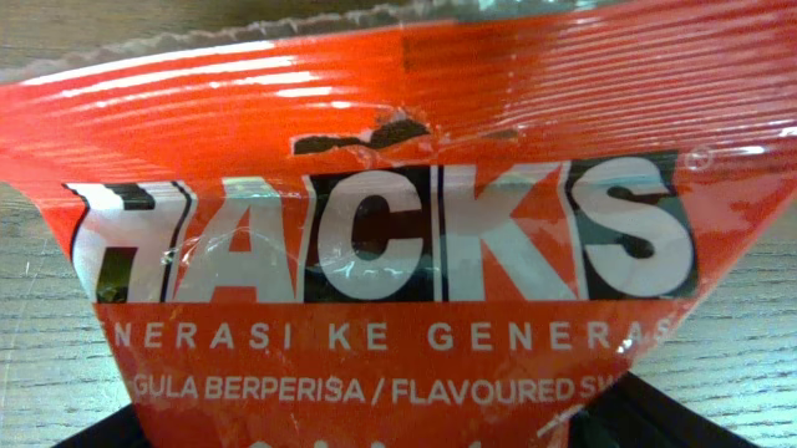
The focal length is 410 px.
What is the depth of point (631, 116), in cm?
9.1
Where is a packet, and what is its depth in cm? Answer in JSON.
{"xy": [400, 209], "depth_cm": 8.7}
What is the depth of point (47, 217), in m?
0.09
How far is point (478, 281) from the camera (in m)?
0.08
